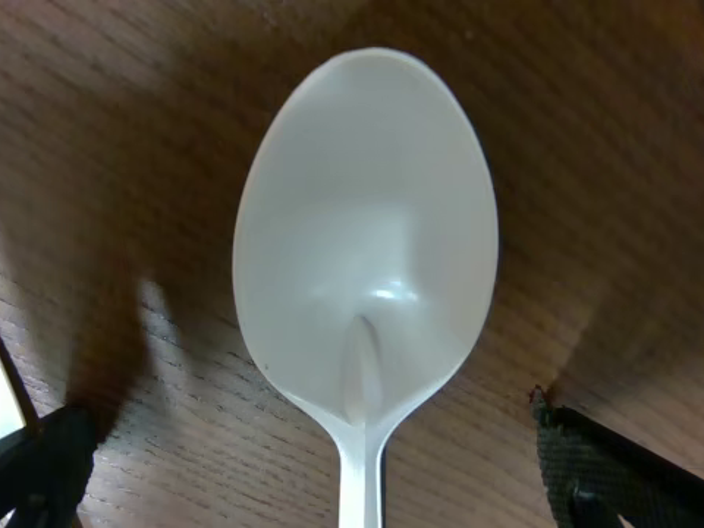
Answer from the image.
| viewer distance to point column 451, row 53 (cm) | 6.7 |
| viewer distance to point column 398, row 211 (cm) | 7.2 |
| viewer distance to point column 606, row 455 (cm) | 7.8 |
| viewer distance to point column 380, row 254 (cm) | 7.5 |
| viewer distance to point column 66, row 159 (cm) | 6.8 |
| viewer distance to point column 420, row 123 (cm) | 6.4 |
